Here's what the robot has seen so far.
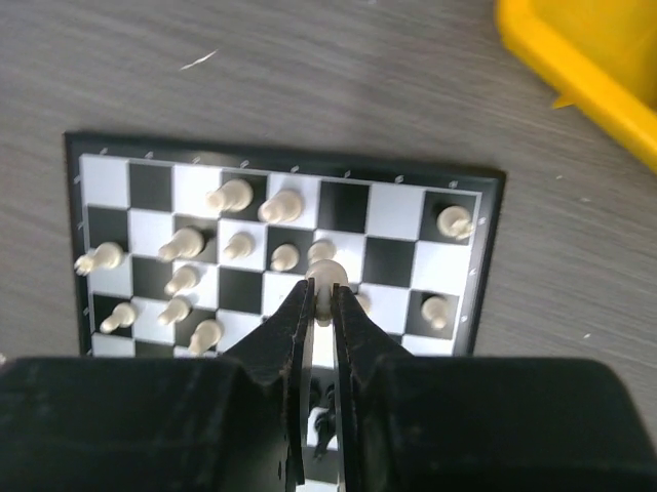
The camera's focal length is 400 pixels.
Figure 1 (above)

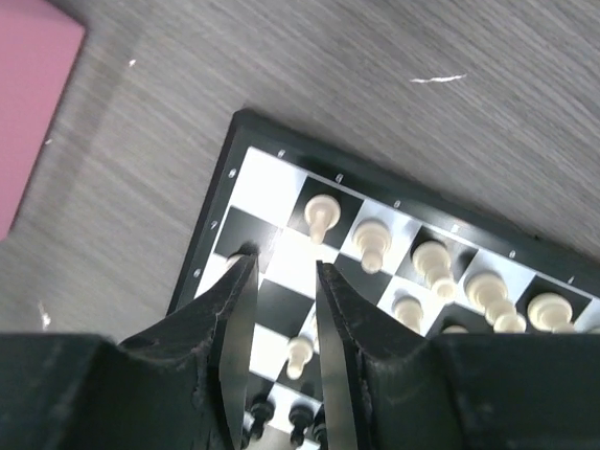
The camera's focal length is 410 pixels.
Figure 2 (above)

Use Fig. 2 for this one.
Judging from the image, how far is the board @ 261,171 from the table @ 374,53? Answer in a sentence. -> They're about 8.0cm apart.
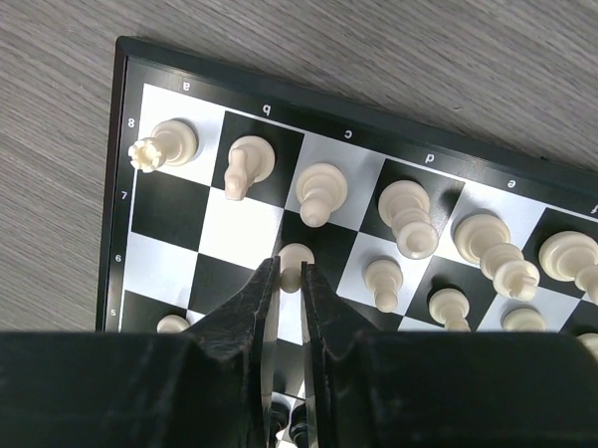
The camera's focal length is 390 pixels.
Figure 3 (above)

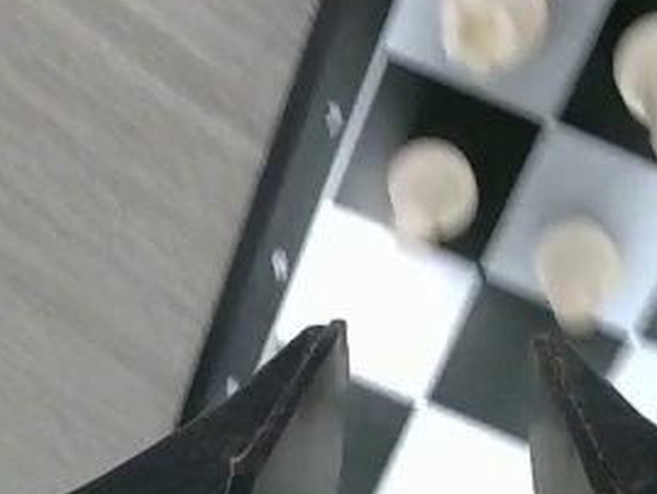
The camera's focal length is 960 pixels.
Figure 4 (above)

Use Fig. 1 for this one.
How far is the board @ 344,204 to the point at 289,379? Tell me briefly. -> ~17.8cm
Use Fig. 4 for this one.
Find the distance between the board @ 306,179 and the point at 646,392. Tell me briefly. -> Roughly 7.6cm in a straight line.
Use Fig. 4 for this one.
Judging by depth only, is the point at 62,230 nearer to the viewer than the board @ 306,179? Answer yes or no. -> No.
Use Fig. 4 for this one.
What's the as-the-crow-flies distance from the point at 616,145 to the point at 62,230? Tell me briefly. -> roughly 12.1cm
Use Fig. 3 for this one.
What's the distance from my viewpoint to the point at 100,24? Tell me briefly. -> About 15.5cm.
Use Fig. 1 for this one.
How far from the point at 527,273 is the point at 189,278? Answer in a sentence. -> It comes to 21.8cm.
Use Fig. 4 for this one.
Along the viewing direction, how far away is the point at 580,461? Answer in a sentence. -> Its depth is about 9.1cm.
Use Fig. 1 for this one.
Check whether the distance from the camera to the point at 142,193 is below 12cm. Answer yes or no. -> No.
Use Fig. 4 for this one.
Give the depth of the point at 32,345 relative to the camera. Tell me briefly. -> Depth: 23.1cm.
